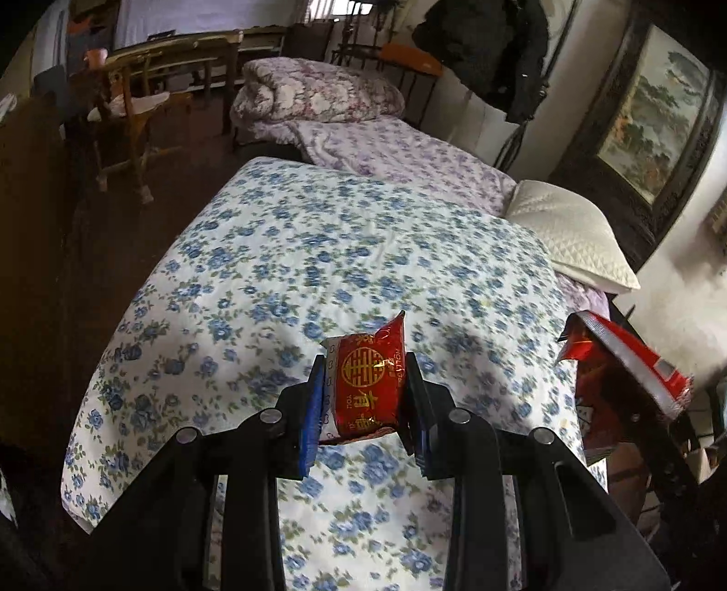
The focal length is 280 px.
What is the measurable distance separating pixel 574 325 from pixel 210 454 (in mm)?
203

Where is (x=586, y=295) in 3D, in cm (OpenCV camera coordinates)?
(47.9, 0.2, 47.2)

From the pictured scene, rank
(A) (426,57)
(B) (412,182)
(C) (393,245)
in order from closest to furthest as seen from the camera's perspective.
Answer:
(C) (393,245)
(B) (412,182)
(A) (426,57)

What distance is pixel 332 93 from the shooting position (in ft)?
3.381

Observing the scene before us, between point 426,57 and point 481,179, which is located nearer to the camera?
point 481,179

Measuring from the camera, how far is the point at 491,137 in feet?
4.196

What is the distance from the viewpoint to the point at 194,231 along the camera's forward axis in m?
0.256

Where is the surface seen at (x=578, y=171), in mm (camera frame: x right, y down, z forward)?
(940, -541, 888)

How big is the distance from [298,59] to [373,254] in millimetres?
1475

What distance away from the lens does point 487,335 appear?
0.257 m

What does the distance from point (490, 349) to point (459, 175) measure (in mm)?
967

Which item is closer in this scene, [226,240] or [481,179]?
[226,240]

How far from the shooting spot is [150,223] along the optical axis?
2.990 ft

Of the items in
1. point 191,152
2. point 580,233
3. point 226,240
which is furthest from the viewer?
point 191,152

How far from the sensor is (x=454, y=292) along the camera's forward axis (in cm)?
28.5

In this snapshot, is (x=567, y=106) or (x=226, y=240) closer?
(x=226, y=240)

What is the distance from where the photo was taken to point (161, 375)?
0.164 meters

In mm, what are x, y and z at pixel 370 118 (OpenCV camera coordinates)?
(33, -896, 1243)

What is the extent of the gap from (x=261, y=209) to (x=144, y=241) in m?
0.927

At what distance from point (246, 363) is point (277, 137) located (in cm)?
109.3

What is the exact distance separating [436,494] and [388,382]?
0.431 feet

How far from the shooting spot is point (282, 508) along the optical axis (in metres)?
0.133

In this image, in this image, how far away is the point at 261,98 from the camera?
2.951 ft
